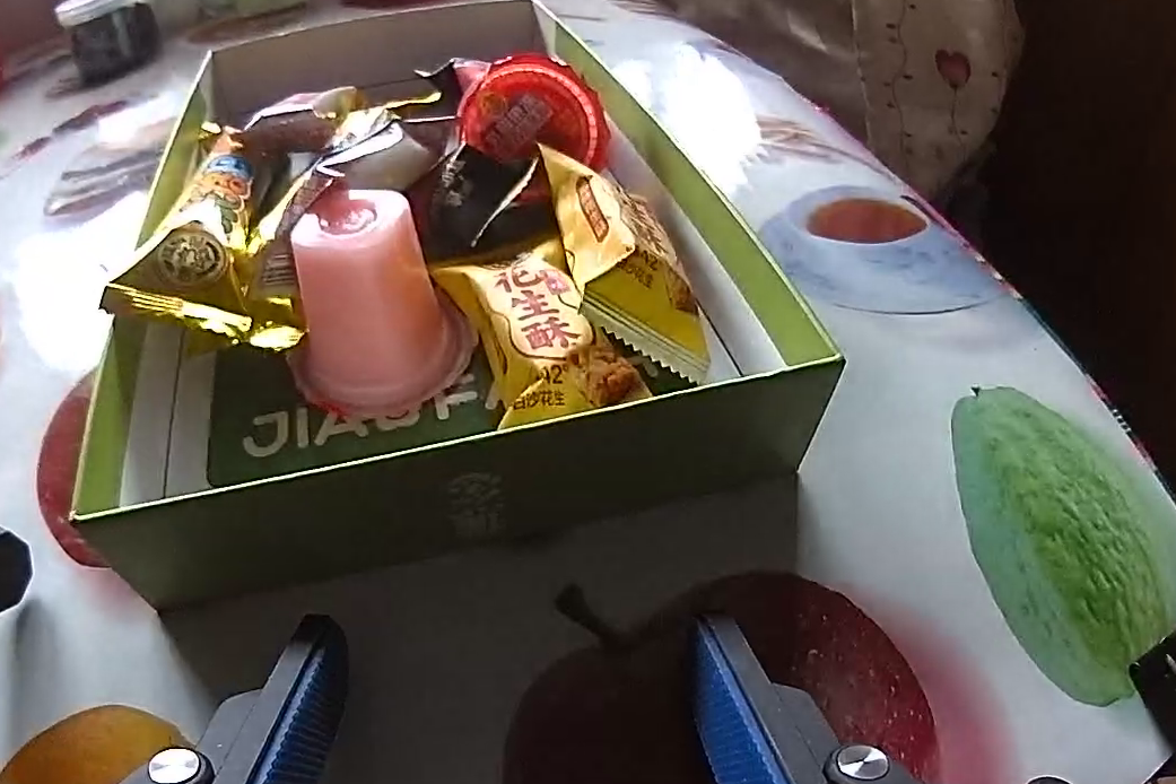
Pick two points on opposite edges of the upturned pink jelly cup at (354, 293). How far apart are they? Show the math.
True size ≈ 5.3 cm
Endpoints: (313, 207), (411, 411)
Size in pixels = sqrt((411 - 313)^2 + (411 - 207)^2) = 226 px
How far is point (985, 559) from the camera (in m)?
0.130
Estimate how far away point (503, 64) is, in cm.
18.6
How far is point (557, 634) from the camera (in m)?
0.129
